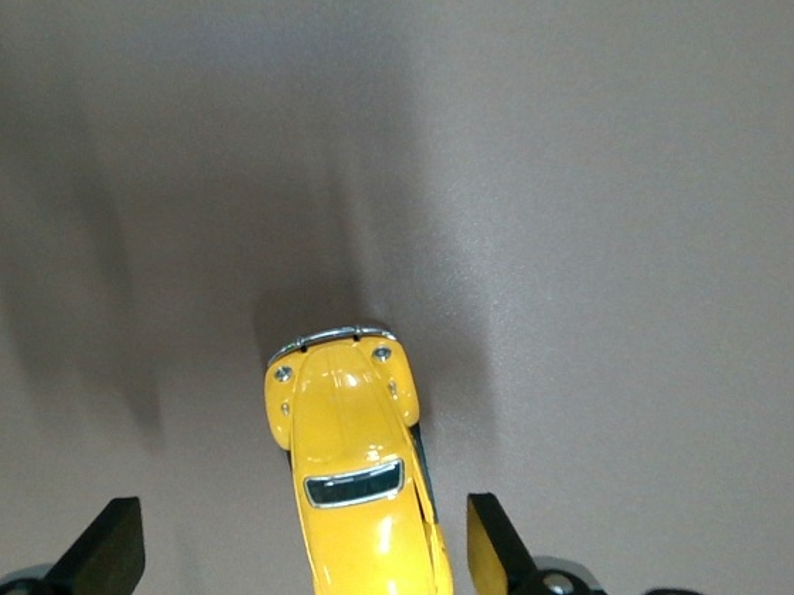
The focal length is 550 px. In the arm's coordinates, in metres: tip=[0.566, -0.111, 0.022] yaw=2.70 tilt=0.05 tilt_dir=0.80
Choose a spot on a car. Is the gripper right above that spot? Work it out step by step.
Car: pixel (360, 506)
Going straight down, the gripper lands at: (306, 501)
Error right in the picture: about 0.015 m
Error up in the picture: about 0.010 m
Picture right, in the arm's axes = (cos(yaw), sin(yaw)) = (cos(2.70), sin(2.70)) = (-0.904, 0.427)
Picture up, in the arm's axes = (-sin(yaw), cos(yaw)) = (-0.427, -0.904)
Move = error right * picture right + error up * picture up = 0.015 * (-0.904, 0.427) + 0.010 * (-0.427, -0.904) = (-0.018, -0.003) m
Target = tip + move = (0.566, -0.111) + (-0.018, -0.003) = (0.548, -0.114) m
Distance to move = sqrt((-0.018)^2 + (-0.003)^2) = 0.018 m
Lined up (within 0.02 m)? 0.018 < 0.02, so yes
